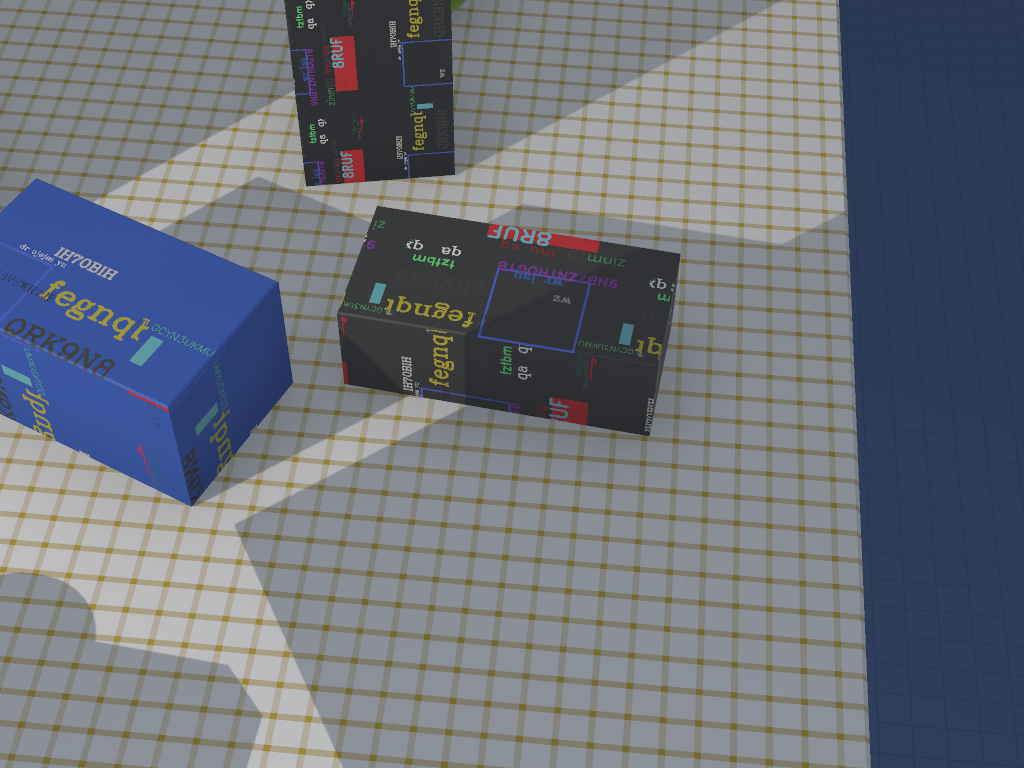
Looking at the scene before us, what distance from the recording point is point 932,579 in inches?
57.57

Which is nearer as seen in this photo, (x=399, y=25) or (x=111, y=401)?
(x=111, y=401)

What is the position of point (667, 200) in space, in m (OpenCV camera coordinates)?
(0.074, -0.088, 0.801)

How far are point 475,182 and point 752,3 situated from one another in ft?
0.662

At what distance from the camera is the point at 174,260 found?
68.2 centimetres

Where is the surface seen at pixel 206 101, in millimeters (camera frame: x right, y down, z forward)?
(-154, -142, 842)

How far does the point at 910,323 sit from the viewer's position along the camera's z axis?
5.417 feet

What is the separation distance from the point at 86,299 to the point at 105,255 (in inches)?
0.97

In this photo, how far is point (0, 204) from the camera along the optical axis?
0.795 m

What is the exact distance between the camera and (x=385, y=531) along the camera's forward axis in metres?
0.679

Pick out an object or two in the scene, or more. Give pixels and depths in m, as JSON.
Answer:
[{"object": "box", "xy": [509, 319], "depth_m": 0.689}]

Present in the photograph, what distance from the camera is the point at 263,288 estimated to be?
673 mm

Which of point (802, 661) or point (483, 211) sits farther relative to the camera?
point (483, 211)

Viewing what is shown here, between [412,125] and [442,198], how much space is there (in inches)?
1.55

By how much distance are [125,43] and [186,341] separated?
278mm

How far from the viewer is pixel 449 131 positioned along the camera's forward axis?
0.787 meters

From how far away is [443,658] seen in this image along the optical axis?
25.26 inches

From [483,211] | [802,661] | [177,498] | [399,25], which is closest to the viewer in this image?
[802,661]
